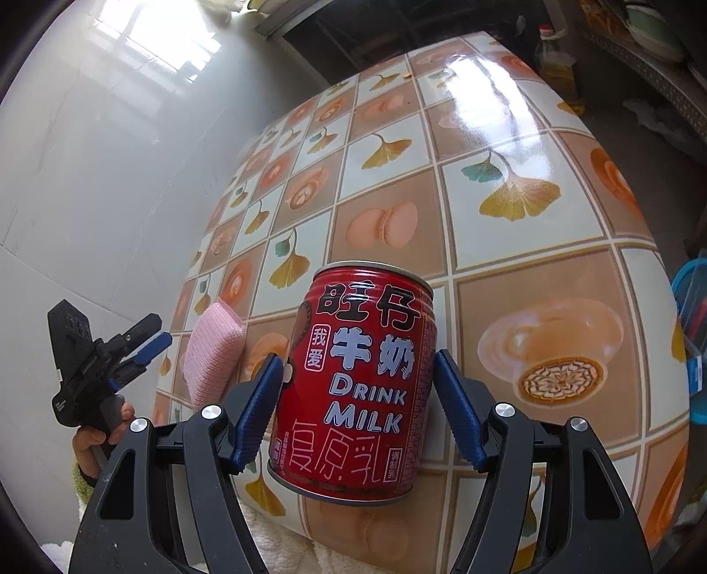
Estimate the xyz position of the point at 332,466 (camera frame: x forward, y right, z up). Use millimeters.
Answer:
(75, -9, -57)

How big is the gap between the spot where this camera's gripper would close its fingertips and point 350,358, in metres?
0.044

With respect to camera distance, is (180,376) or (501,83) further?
(180,376)

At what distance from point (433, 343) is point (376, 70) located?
45.4 cm

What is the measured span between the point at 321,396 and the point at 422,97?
295mm

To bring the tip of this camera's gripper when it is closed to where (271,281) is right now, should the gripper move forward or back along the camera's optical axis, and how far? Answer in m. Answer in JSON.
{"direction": "forward", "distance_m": 0.117}

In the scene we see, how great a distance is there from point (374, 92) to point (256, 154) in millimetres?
313

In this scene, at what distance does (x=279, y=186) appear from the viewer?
335 mm

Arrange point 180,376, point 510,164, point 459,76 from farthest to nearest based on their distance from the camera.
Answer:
point 180,376
point 459,76
point 510,164

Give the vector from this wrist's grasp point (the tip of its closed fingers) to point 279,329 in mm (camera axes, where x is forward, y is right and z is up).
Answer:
(81, -67, 6)

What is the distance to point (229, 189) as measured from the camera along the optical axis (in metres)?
0.492

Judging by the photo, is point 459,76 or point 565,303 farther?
point 459,76

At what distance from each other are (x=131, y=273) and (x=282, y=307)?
39.7 centimetres

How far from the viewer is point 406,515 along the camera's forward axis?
0.099 m

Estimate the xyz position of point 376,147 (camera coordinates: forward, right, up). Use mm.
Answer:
(236, 15, 138)

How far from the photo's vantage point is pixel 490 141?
6.22 inches

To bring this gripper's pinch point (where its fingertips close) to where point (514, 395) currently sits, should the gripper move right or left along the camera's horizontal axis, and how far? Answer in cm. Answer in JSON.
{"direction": "right", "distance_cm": 6.5}

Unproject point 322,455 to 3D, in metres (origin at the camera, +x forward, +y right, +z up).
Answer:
(0.077, -0.013, -0.054)

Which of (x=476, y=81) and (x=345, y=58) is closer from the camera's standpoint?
(x=476, y=81)

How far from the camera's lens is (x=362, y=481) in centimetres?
7.4

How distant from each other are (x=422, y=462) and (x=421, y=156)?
0.207m

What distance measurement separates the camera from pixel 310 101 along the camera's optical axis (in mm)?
455

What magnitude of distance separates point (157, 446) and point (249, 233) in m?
0.312

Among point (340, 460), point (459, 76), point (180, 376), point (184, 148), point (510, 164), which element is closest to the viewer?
point (340, 460)

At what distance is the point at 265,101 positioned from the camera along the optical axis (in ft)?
2.211

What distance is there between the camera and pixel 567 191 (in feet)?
0.372

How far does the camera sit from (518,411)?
68mm
